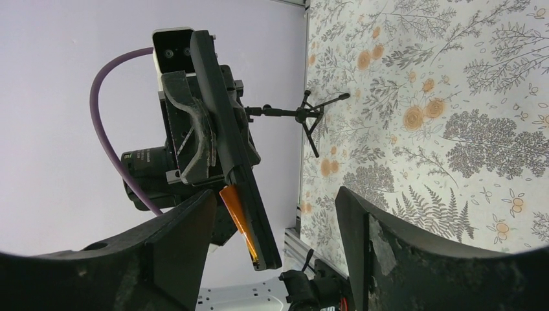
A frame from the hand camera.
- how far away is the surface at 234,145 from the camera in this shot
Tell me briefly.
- Approximately 15 cm.
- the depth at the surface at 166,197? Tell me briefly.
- About 32 cm.
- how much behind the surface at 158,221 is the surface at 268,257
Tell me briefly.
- By about 4 cm.
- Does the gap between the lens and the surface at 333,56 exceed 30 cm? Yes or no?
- Yes
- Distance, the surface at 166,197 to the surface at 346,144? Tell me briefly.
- Looks like 42 cm.
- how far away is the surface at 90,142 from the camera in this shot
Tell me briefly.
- About 70 cm from the camera.
